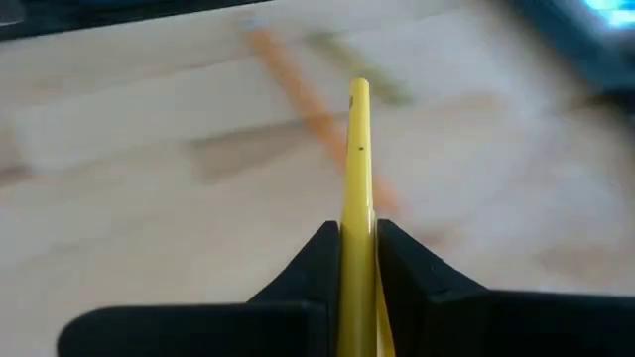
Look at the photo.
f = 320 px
the point at [199, 123] depth (from camera) (cm): 18.8
camera-to-point at [56, 170] distance (cm): 15.6
the point at [347, 268] distance to camera (cm): 8.7
range to the point at [41, 108] (cm): 16.9
the point at [450, 231] vs the point at [114, 233] closest: point at [114, 233]
range to the point at [84, 304] (cm): 13.4
3D dist the point at [450, 231] to the point at [84, 304] (cm): 18.9
